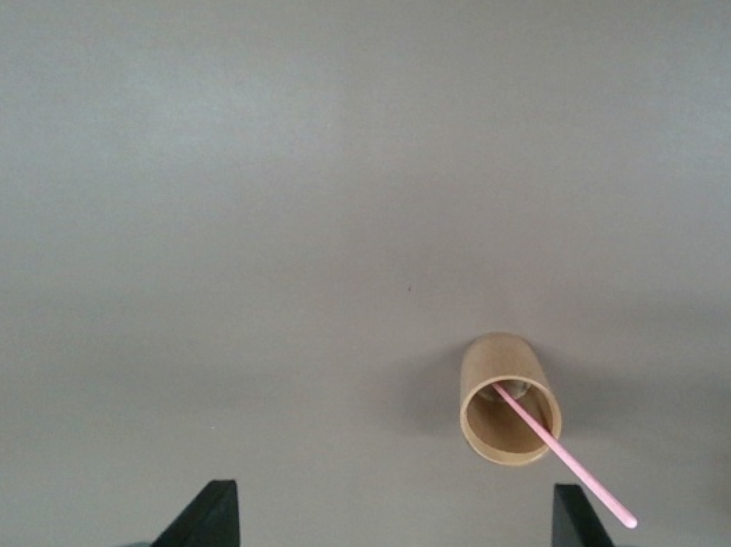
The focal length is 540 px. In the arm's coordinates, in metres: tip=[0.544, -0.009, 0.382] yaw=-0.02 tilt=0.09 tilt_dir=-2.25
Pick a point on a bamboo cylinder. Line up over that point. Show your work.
Bamboo cylinder: at (502, 358)
Where the gripper would land: (442, 290)
Error right in the image: about 0.054 m
Error up in the image: about -0.046 m
Image right, in the arm's axes = (cos(yaw), sin(yaw)) = (cos(-0.02), sin(-0.02)) = (1.000, -0.020)
Image up, in the arm's axes = (-sin(yaw), cos(yaw)) = (0.020, 1.000)
Move = error right * image right + error up * image up = 0.054 * (1.000, -0.020) + (-0.046) * (0.020, 1.000) = (0.053, -0.047) m
New position = tip + move = (0.544, -0.009) + (0.053, -0.047) = (0.597, -0.056) m
Distance to move = sqrt(0.053^2 + (-0.047)^2) = 0.071 m
Lined up to begin with (within 0.02 m)? 0.071 >= 0.02, so no
